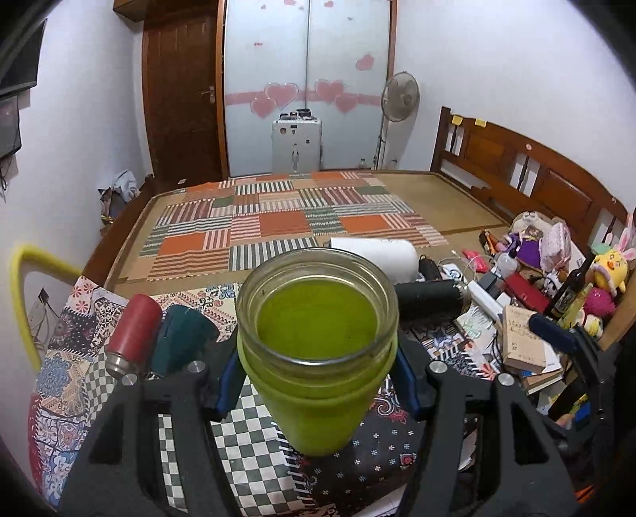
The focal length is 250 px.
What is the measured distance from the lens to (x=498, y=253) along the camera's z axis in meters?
0.752

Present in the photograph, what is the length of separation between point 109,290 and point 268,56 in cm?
192.3

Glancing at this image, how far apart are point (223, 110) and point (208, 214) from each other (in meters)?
1.228

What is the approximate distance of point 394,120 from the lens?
1.588 m

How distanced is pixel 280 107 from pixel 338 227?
4.786 ft

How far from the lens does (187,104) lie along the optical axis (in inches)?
73.88

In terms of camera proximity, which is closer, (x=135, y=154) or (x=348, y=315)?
(x=348, y=315)

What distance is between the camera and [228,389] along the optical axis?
0.068 meters

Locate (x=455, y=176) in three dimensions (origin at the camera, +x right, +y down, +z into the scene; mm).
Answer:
(925, -542, 1406)

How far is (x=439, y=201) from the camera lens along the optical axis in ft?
3.757

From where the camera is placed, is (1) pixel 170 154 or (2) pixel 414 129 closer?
(2) pixel 414 129

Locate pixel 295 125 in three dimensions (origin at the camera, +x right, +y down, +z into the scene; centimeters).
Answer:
(-16.1, -91.6, 153.3)

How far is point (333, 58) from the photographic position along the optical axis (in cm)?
154.7

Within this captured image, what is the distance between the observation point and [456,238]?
2.857ft

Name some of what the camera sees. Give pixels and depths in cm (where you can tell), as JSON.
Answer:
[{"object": "dark teal cup", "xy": [179, 338], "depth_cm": 22.0}, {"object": "red flask", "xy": [131, 334], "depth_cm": 22.5}, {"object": "patterned cloth", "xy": [350, 469]}, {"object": "tall green cup", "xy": [318, 358]}]

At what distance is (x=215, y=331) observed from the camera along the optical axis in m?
0.259

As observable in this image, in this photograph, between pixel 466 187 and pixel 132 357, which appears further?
pixel 466 187

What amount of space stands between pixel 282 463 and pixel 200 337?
160mm
